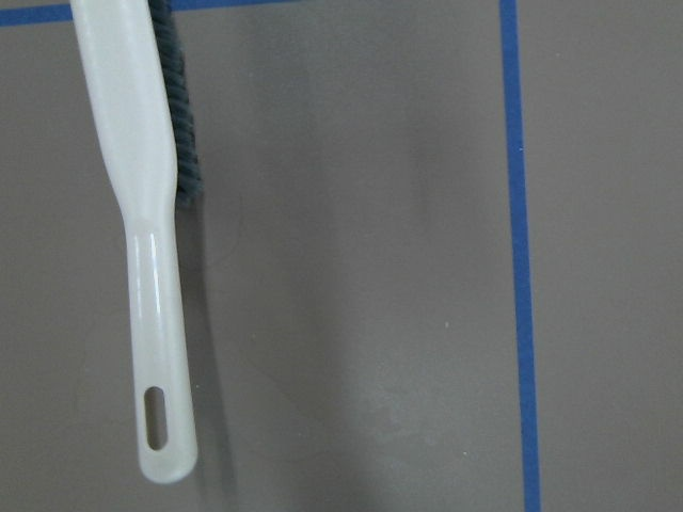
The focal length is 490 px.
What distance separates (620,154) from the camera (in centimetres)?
29.5

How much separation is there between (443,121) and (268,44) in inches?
4.52

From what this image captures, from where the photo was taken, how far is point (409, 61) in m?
0.295

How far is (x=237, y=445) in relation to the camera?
31.1 cm

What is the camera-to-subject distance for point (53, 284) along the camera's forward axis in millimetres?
309

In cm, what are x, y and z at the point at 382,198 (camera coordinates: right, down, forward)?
(2.4, -3.4, 30.0)

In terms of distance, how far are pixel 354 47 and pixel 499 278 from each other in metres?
0.165

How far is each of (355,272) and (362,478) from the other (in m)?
0.130

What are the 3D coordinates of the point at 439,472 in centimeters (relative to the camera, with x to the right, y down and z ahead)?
(6.0, 13.7, 30.9)

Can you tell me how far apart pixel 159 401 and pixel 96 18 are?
0.192 metres

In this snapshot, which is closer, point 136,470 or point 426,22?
point 426,22

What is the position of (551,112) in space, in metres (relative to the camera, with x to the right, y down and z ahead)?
(0.124, -0.085, 0.295)

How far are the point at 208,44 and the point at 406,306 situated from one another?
0.654 ft

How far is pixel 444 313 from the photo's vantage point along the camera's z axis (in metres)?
0.304

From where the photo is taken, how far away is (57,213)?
30.6 centimetres

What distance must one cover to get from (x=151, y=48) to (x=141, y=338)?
146 mm

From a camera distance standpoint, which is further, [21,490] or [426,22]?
[21,490]

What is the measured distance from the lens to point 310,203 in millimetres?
302

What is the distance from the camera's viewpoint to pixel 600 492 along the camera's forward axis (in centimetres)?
30.7

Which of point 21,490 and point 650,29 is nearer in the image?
point 650,29

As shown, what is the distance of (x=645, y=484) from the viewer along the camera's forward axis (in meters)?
0.307
